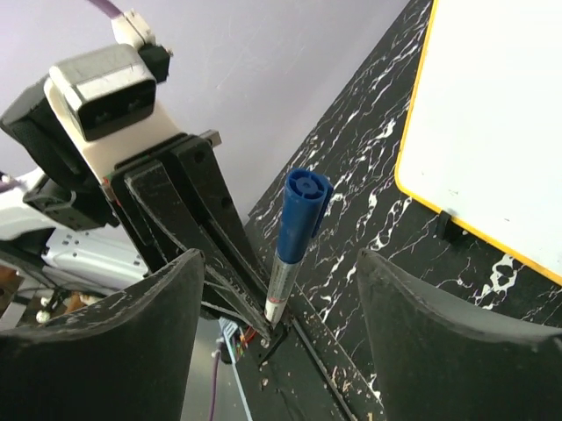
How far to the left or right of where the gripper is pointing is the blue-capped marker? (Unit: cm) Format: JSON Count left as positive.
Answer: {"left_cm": -0.9}
